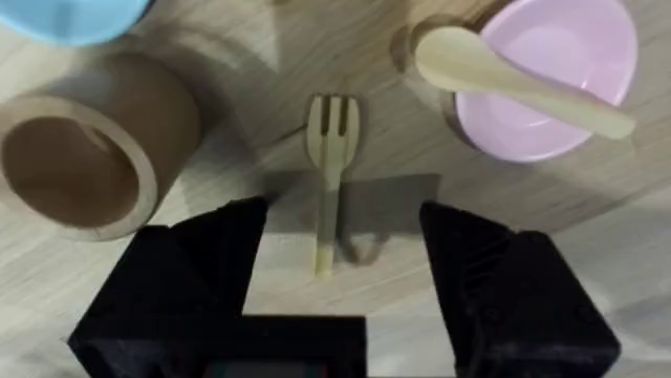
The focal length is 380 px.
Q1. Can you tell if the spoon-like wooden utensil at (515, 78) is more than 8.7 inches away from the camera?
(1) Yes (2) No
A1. 2

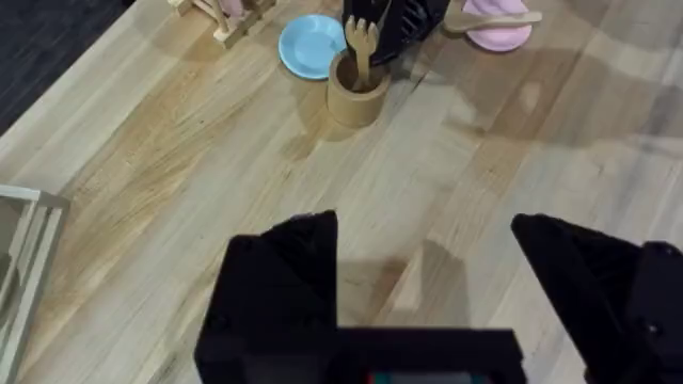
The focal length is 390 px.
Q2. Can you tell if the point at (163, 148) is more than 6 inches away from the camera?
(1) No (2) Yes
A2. 2

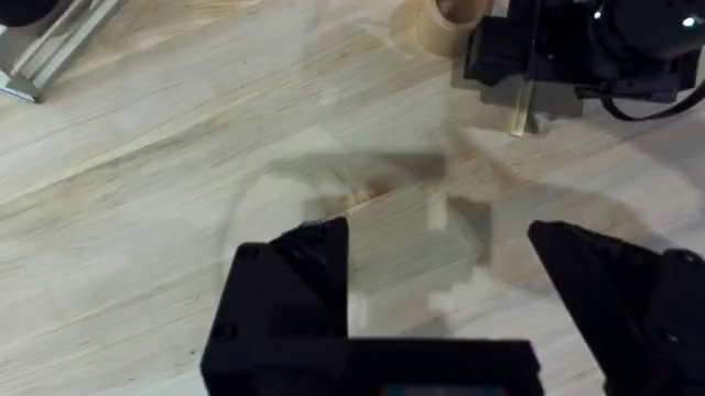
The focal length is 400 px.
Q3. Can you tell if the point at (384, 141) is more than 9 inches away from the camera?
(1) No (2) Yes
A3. 2

